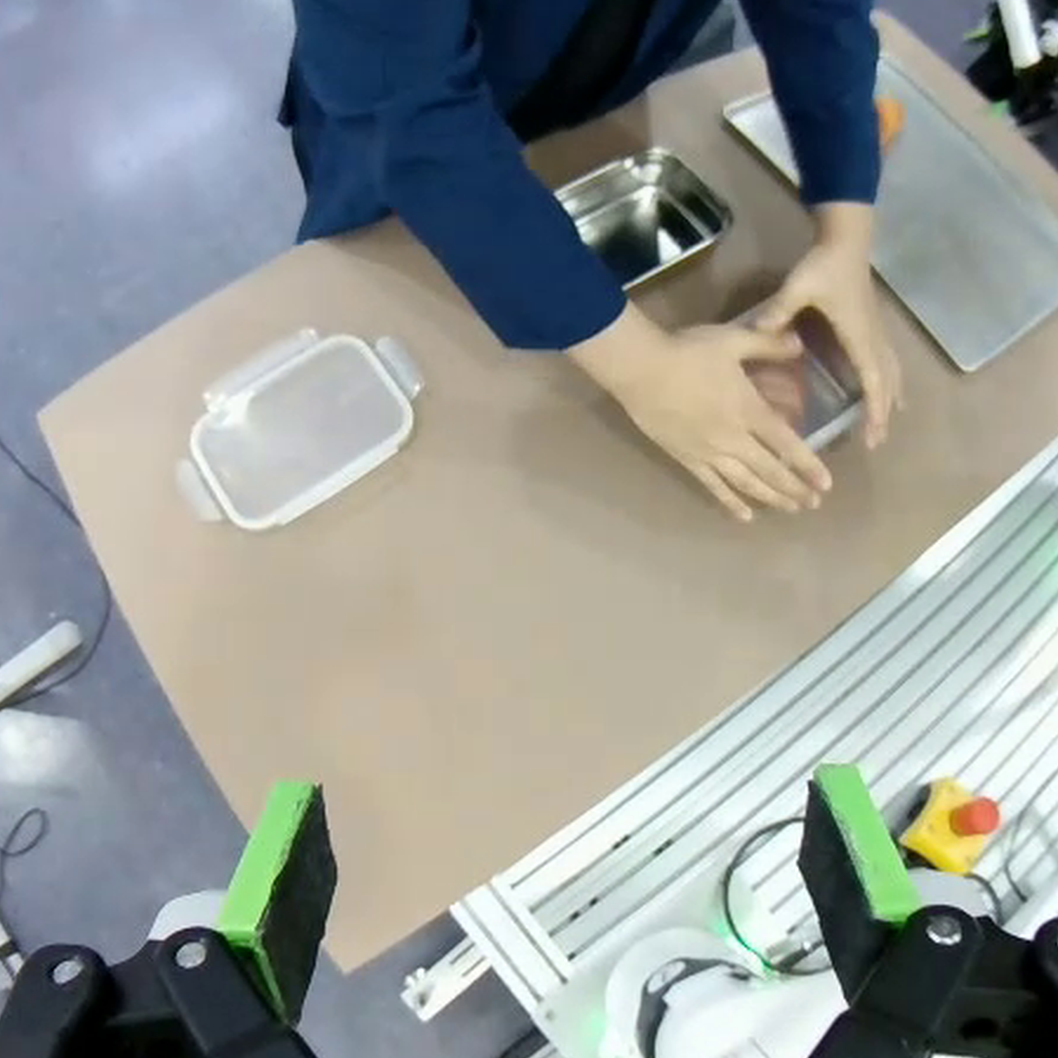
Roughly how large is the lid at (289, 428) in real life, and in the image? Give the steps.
Real size ≈ 19.3 cm
Opposite edges: (206, 484), (385, 365)
Size in the image = √((385 − 206)² + (484 − 365)²) = 215 px
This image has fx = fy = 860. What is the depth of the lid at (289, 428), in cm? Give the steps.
Distance from the camera = focal length × real size / size in the image = 860 × 19.3 / 215 = 77.2 cm
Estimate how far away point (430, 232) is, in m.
0.60
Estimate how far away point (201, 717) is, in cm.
66.0
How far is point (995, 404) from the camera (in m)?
0.81
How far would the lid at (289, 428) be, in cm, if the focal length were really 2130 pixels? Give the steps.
Distance from the camera = focal length × real size / size in the image = 2130 × 19.3 / 215 = 191.2 cm
